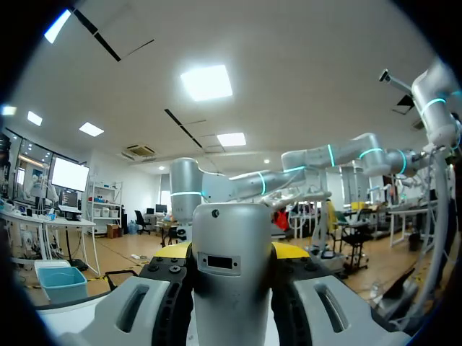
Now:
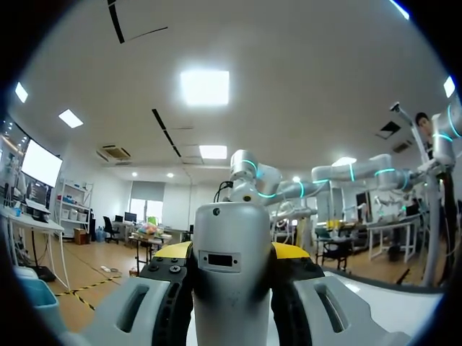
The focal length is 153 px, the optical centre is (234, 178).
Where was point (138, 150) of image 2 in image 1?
[161, 146]
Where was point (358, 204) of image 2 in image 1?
[384, 184]
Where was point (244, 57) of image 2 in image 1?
[235, 49]
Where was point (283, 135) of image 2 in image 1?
[296, 117]
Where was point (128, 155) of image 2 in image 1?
[152, 151]
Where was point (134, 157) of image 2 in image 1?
[158, 153]
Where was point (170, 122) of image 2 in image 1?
[184, 118]
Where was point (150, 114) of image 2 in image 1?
[163, 114]
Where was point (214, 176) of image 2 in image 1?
[237, 162]
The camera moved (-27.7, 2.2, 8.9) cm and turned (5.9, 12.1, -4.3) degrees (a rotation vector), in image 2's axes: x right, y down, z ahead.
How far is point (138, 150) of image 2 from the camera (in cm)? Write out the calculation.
Same point in image 1: (161, 146)
Lens distortion: too large to triangulate
Estimated depth ≈ 315.8 cm
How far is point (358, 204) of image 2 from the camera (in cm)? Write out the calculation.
Same point in image 1: (384, 184)
Lens distortion: too large to triangulate
Estimated depth ≈ 449.8 cm
